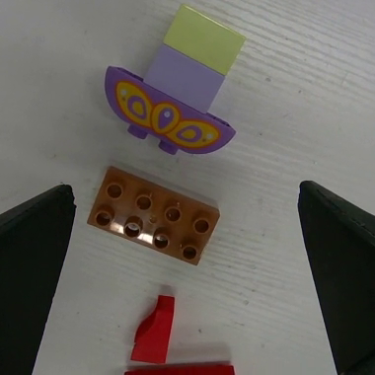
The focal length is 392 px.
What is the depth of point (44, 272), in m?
0.120
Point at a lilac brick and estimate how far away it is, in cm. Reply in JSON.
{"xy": [186, 74], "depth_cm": 17.1}
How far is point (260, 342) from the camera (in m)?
0.228
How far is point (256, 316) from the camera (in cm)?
22.5
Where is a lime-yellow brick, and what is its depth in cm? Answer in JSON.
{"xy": [205, 38], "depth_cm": 16.9}
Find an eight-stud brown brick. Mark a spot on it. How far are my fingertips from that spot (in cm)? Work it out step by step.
Where the fingertips would meet: pixel (185, 191), depth ≈ 14.9 cm
Eight-stud brown brick: pixel (153, 227), depth ≈ 20.5 cm
Ahead = object depth − fingertip depth = 20.5 − 14.9 = 5.6 cm
Right of the fingertips ≈ -1.9 cm
Down from the fingertips ≈ 2.6 cm
Total distance = √(ahead² + right² + down²) = √(5.6² + (-1.9)² + 2.6²) = 6.5 cm
